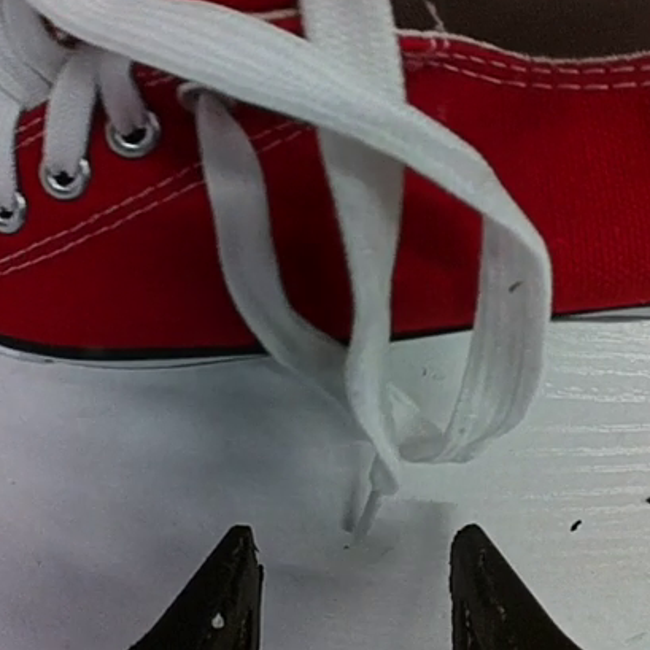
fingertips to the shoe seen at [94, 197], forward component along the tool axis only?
Something like 2.2 cm.
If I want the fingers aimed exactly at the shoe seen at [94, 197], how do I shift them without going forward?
Jog 4.7 cm left and 6.1 cm up.
